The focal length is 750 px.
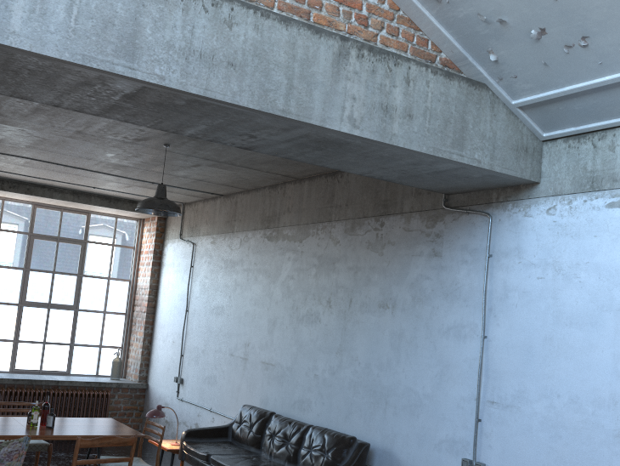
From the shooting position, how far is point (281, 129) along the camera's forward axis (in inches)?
206

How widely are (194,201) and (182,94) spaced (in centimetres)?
775

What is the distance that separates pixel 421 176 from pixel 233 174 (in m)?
3.83

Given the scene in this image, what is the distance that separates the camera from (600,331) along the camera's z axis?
18.0 feet

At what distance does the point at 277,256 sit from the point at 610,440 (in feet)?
17.1

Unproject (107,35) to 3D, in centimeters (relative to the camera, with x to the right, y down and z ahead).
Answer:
(-115, -112, 429)

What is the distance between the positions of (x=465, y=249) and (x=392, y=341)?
1287 mm

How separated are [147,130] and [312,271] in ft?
8.45

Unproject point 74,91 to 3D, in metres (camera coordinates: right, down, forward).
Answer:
(-1.49, -0.89, 4.76)

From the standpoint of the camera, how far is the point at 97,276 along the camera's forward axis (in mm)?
13310

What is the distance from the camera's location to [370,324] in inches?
308

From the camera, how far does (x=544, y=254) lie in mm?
6016

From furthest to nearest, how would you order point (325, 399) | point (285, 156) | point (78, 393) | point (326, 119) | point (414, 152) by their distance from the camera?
point (78, 393) → point (325, 399) → point (285, 156) → point (414, 152) → point (326, 119)

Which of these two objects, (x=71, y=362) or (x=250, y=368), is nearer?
(x=250, y=368)

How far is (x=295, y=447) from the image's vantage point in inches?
315

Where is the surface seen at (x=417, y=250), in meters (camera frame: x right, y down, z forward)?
(1.05, 0.17, 7.35)

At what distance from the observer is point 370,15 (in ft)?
17.8

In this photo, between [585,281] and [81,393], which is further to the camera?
[81,393]

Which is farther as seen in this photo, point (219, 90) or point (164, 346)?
point (164, 346)

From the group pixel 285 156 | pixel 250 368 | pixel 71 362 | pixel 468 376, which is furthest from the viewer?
pixel 71 362

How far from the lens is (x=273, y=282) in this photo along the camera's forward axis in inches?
381

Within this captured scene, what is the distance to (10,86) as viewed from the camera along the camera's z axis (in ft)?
15.7

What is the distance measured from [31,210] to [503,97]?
992 centimetres
